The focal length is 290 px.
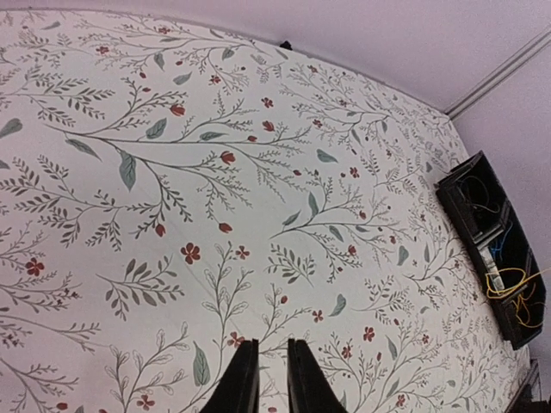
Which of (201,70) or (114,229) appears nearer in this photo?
(114,229)

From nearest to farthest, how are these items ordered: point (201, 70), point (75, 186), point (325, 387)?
point (325, 387) < point (75, 186) < point (201, 70)

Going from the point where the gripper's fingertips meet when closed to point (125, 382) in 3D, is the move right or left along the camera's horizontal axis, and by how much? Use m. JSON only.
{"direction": "left", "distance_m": 0.105}

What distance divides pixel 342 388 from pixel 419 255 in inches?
8.54

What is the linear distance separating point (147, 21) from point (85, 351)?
38.7cm

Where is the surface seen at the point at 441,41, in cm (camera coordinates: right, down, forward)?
(35.4, -33.8, 48.4)

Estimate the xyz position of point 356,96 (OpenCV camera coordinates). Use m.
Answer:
(0.144, -0.181, 0.467)

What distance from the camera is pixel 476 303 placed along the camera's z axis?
399mm

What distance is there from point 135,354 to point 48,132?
20.5 centimetres

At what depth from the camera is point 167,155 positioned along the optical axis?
25.7cm

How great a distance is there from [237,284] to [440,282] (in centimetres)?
30.6

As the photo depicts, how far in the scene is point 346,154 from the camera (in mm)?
378

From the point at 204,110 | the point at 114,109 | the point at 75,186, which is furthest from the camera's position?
the point at 204,110

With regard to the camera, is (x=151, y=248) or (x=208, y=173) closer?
(x=151, y=248)

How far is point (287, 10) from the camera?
0.400 metres

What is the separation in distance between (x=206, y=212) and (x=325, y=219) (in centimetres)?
12.9

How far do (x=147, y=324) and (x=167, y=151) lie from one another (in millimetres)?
153

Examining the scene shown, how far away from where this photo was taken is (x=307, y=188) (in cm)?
31.9

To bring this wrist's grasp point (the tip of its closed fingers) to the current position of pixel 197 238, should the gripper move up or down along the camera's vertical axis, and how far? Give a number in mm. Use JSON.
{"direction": "up", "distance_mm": 22}

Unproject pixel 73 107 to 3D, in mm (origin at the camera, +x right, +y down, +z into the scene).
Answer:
(-191, -91, 228)

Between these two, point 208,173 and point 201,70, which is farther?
point 201,70

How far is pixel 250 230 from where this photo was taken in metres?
0.265

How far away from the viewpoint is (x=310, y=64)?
17.44 inches

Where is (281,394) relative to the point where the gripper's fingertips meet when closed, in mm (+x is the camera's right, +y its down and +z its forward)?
(7, 109, 117)

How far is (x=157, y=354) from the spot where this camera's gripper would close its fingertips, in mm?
137

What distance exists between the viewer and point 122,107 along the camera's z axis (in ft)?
0.834

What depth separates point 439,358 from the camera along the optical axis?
308 millimetres
